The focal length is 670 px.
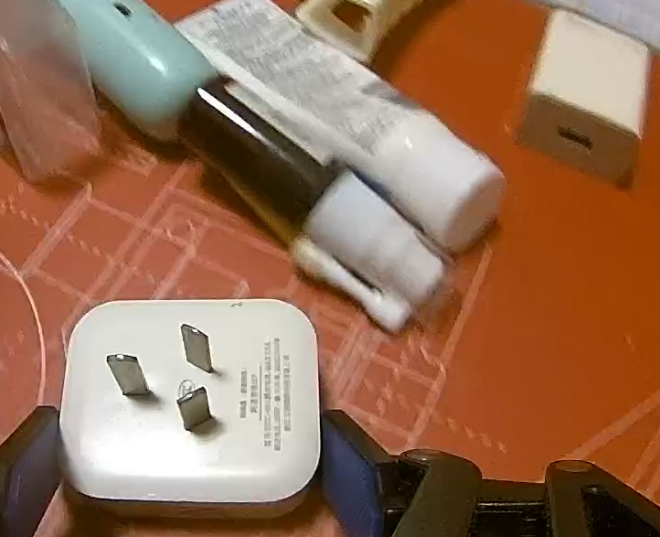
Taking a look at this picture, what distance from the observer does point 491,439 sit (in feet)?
0.577

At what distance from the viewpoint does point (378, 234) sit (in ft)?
0.593

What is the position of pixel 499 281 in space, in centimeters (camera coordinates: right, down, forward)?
(5.1, 0.4, 20.1)

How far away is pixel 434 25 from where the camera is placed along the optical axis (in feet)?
0.852

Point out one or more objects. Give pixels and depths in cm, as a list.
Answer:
- white three-pin plug adapter (192, 404): 12.2 cm
- white tube (338, 111): 20.5 cm
- white cap (375, 240): 18.1 cm

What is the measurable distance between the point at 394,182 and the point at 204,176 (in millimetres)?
62

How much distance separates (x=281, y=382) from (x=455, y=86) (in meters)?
0.151

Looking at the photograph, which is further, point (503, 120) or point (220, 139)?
point (503, 120)

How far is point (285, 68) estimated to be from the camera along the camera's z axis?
0.228 metres

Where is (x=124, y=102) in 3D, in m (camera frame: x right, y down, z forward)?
(-0.063, -0.052, 0.202)

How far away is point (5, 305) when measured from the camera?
0.186 meters

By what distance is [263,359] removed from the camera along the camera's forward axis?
13.5 cm

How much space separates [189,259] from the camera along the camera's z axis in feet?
0.650

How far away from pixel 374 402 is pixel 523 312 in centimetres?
5.3

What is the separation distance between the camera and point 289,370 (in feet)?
0.440

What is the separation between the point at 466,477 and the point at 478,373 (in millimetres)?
93

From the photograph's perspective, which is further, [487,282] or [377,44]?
[377,44]

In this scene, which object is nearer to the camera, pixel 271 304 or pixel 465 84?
pixel 271 304
